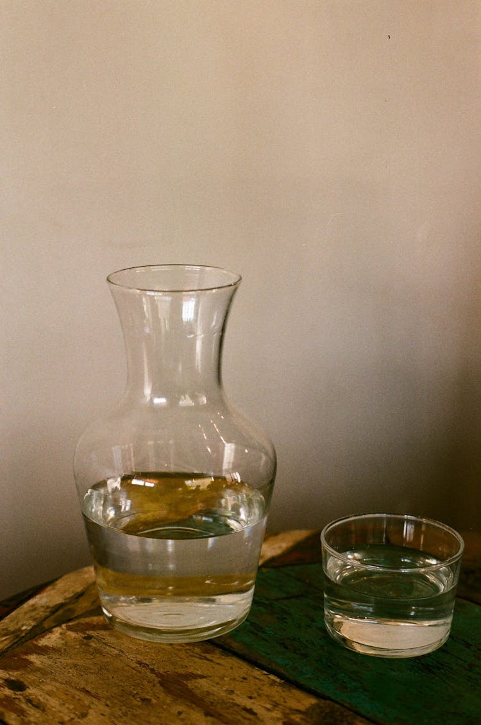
measured depth of the glass base at x=179, y=618 (centimetres)	75.9
measured depth of the glass rim at x=400, y=518 (centimetres)	81.7
measured depth of the carafe neck (centimetres)	76.6
measured depth of the glass carafe (centimetres)	77.5
measured depth of the drinking glass (centimetres)	76.9
breadth of the glass carafe (centimetres)	12.1
the carafe neck span across (centimetres)	5.8
